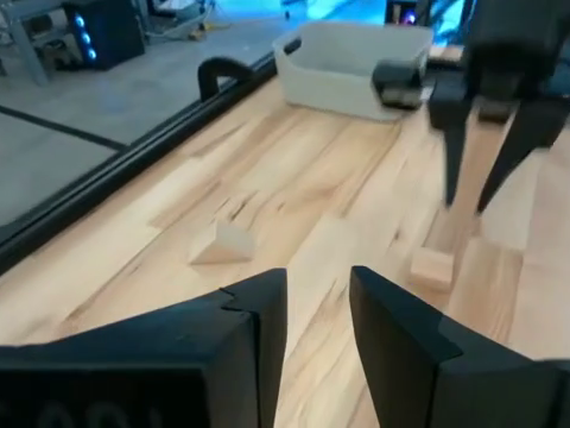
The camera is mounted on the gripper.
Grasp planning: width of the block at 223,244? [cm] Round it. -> approx. 4 centimeters
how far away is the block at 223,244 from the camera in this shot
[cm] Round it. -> approx. 33 centimeters
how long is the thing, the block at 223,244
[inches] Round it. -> approx. 2 inches
